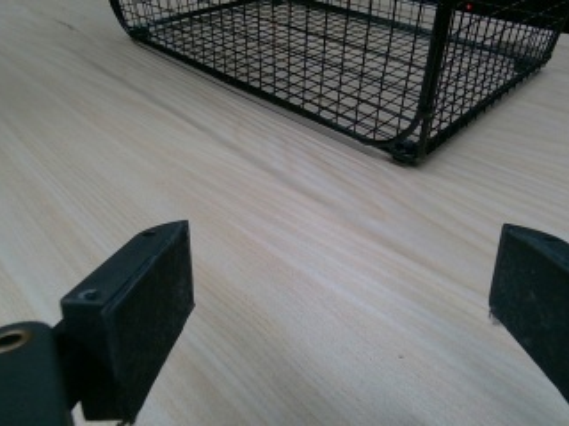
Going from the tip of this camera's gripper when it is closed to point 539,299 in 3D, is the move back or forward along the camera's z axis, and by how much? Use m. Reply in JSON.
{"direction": "back", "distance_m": 0.036}

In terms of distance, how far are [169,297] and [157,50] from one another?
0.323 m

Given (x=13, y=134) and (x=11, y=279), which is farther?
(x=13, y=134)

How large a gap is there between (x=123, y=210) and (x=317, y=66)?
20.2cm

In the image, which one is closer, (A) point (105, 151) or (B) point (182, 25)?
(A) point (105, 151)

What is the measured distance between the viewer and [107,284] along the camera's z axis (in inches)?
2.56

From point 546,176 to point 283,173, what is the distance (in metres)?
0.143

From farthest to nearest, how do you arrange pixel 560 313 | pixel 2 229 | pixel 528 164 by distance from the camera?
1. pixel 528 164
2. pixel 2 229
3. pixel 560 313

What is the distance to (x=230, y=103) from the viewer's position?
0.270 metres

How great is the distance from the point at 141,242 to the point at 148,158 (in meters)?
0.152

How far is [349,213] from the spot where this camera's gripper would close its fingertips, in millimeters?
75

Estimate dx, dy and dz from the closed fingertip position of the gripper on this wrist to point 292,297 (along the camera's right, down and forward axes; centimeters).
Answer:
(-1.1, 2.4, 3.8)

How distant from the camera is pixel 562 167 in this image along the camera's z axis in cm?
20.8

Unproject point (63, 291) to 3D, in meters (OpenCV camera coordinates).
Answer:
(-0.087, 0.031, 0.156)

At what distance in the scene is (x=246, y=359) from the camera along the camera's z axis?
0.132 m

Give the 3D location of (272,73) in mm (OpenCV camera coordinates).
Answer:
(-8, -105, 290)

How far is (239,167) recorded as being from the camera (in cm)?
21.4

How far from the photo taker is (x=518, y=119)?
248 millimetres

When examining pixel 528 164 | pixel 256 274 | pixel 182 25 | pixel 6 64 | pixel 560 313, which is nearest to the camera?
pixel 560 313

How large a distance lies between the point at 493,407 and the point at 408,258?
63 mm

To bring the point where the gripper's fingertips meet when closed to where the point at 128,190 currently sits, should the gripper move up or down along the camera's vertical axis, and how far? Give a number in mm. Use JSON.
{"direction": "up", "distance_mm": 20}

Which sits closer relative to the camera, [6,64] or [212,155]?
[212,155]

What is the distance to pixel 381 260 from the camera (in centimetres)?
16.3

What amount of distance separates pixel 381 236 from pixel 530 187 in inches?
3.60

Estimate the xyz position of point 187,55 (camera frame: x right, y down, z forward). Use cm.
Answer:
(-7.9, -13.0, 32.1)

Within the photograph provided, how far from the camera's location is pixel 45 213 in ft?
0.623

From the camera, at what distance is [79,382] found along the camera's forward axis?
0.206ft
